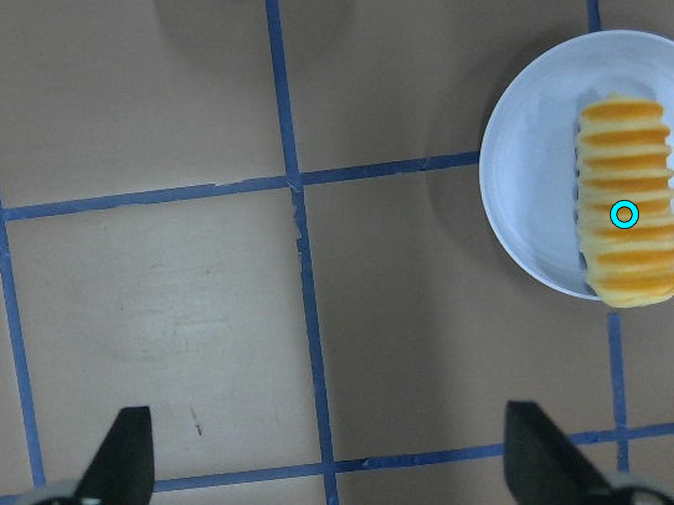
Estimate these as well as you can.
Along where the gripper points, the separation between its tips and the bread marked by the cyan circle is 10 inches.
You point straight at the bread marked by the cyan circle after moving 9 inches right and 1 inch up.
